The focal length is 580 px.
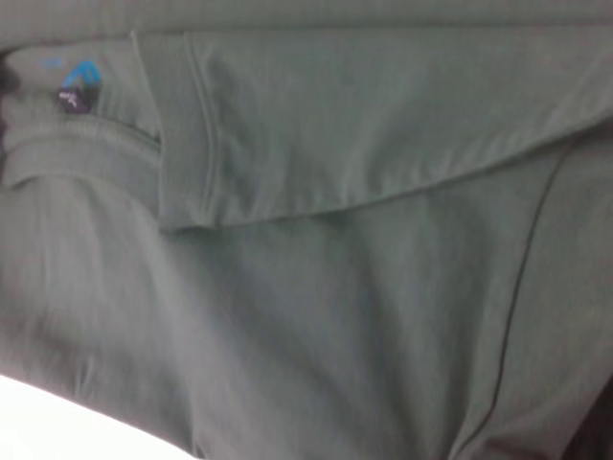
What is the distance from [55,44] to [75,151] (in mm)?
63

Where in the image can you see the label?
(79, 86)

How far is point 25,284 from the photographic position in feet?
1.07

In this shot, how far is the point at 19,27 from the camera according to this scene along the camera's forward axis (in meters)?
0.32

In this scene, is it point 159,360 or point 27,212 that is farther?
point 27,212

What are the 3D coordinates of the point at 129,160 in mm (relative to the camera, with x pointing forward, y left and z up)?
(280, 88, 35)

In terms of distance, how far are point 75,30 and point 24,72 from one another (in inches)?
1.74

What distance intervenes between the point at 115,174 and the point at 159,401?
11.1 cm

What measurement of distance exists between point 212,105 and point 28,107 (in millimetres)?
124

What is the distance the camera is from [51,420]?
32.1 centimetres

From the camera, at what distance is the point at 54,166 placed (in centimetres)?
30.5

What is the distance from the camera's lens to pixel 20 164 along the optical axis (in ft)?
1.05

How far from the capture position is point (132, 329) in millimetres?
290

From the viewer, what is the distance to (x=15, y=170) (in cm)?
32.2

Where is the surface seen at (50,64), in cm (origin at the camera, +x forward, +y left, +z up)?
(30.8, 13.7, 8.8)

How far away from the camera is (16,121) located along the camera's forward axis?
1.048ft
